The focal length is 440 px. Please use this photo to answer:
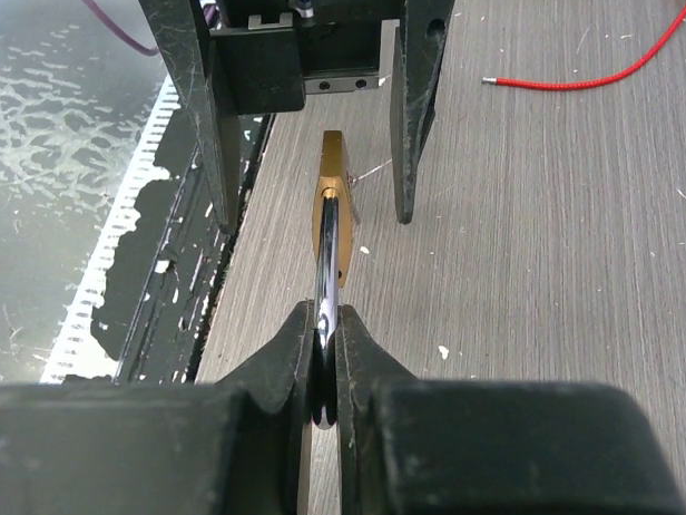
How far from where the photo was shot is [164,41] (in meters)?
0.171

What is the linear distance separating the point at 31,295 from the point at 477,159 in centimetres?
42.8

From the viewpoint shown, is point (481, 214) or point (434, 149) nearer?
point (481, 214)

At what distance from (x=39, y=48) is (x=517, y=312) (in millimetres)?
622

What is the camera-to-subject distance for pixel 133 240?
40.5cm

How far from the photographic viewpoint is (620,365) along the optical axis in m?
0.321

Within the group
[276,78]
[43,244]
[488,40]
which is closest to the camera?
[276,78]

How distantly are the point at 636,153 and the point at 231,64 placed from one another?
35.8cm

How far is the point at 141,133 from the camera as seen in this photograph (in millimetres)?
455

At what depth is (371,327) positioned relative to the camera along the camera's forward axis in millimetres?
351

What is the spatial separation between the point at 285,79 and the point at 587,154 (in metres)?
0.300

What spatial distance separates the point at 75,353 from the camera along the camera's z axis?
366mm

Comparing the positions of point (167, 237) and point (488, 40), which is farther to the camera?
point (488, 40)

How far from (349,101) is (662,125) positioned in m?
0.286

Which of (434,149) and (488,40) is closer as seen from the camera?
(434,149)

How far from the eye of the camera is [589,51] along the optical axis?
43.6 cm

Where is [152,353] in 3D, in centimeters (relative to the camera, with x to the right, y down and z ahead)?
(-16.0, 8.1, 36.1)

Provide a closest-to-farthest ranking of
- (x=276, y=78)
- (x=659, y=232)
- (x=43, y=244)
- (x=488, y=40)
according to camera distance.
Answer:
(x=276, y=78) → (x=659, y=232) → (x=43, y=244) → (x=488, y=40)

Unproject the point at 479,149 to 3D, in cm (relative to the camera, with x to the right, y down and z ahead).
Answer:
(12.5, -9.9, 40.5)

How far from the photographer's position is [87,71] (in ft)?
1.647

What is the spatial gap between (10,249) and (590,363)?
1.715 feet

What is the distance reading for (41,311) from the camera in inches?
15.17

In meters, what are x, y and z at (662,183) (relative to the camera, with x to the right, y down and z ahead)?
(0.269, -0.063, 0.373)
